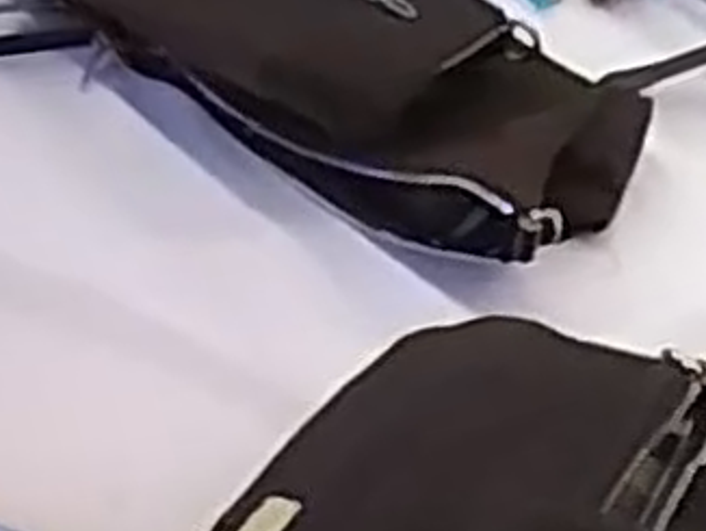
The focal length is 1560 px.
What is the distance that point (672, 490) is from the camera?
1.585 ft

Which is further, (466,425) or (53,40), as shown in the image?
(53,40)

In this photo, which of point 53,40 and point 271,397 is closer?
point 271,397

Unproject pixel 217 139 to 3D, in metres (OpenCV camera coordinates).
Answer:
(-0.056, -0.053, 0.656)

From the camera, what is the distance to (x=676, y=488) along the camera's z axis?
0.483 meters

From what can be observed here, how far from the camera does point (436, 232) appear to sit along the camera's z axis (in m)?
0.604

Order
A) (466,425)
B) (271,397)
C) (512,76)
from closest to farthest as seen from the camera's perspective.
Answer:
(466,425), (271,397), (512,76)

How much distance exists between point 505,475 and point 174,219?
0.239 m

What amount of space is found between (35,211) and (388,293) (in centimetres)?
15.3

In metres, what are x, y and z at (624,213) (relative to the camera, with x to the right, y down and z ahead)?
(0.112, -0.021, 0.634)

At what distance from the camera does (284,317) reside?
1.948 ft

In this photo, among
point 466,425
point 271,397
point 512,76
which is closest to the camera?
point 466,425

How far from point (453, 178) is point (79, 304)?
15.1 cm

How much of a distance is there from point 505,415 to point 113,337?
0.188 metres

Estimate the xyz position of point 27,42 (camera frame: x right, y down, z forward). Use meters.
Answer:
(-0.143, -0.099, 0.699)

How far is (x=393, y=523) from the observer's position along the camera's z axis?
44.5cm

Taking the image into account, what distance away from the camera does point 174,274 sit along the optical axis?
0.617 m

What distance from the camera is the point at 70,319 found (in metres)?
0.605

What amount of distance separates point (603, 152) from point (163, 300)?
0.181 m

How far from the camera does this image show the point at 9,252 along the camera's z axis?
628 mm

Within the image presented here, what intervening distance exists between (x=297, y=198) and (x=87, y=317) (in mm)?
95

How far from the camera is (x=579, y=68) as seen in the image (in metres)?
0.666
